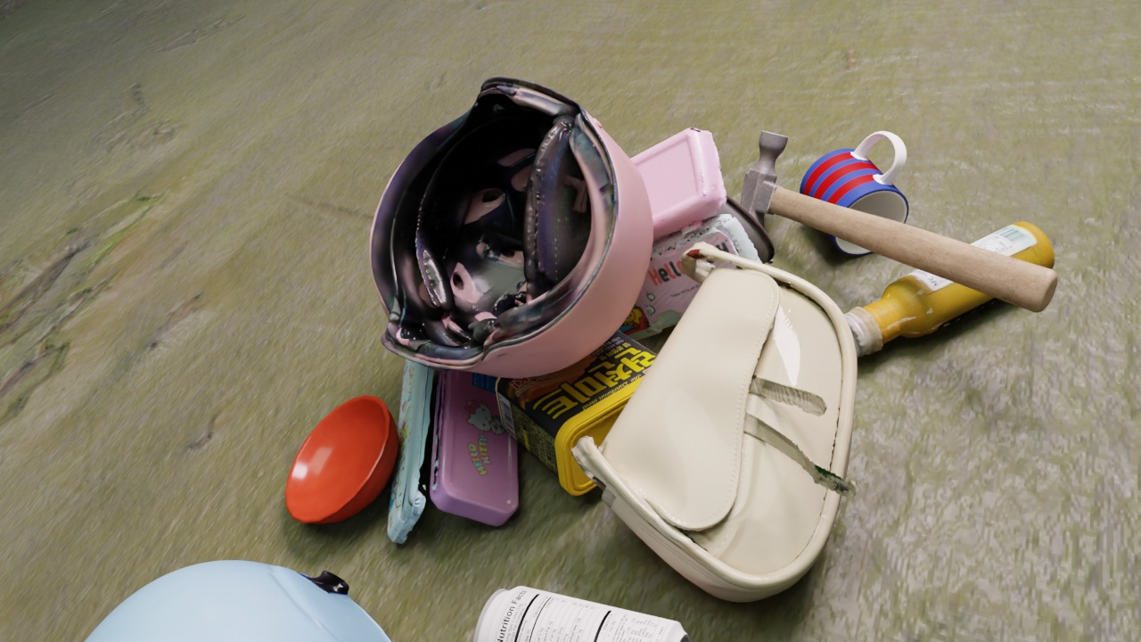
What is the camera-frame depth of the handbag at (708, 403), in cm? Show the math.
Edge pixels: (817, 287), (663, 560)
Physical size parallel to the image plane ~ 21.8 cm
Size in the image = sqrt((817 - 663)**2 + (560 - 287)**2) = 313 px
Focal length ~ 820 px
Depth = focal length * physical size / size in the image = 820 * 21.8 / 313 = 57.1 cm
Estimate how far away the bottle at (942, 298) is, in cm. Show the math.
Edge pixels: (854, 339), (1046, 235)
Physical size parallel to the image plane ~ 18.5 cm
Size in the image = sqrt((1046 - 854)**2 + (339 - 235)**2) = 218 px
Depth = focal length * physical size / size in the image = 820 * 18.5 / 218 = 69.6 cm
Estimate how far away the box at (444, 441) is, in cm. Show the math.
Edge pixels: (405, 362), (405, 541)
Physical size parallel to the image plane ~ 16.0 cm
Size in the image = 541 - 362 = 179 px
Depth = focal length * physical size / size in the image = 820 * 16.0 / 179 = 73.3 cm
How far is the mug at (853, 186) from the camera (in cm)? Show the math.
Edge pixels: (804, 195), (896, 134)
Physical size parallel to the image plane ~ 10.5 cm
Size in the image = sqrt((896 - 804)**2 + (195 - 134)**2) = 110 px
Depth = focal length * physical size / size in the image = 820 * 10.5 / 110 = 78.3 cm
